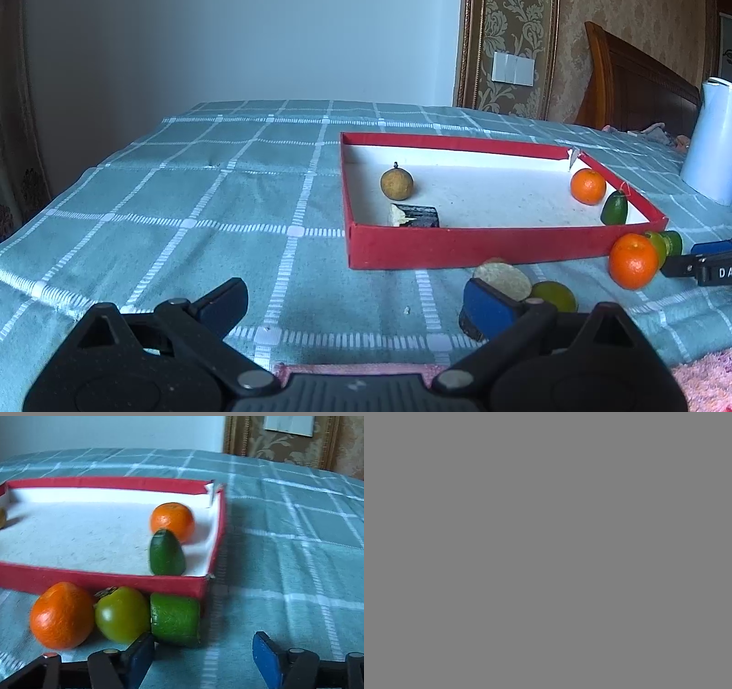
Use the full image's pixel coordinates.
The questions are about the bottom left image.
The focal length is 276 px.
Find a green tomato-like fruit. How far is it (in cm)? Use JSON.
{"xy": [123, 614], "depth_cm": 15.5}
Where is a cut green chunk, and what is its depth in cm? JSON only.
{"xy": [175, 619], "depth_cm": 15.6}
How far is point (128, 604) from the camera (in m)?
0.158
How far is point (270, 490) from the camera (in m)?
0.426
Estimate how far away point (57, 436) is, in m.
0.753
